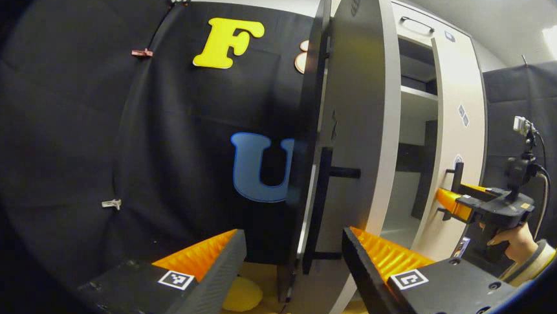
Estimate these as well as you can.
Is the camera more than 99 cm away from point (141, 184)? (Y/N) N
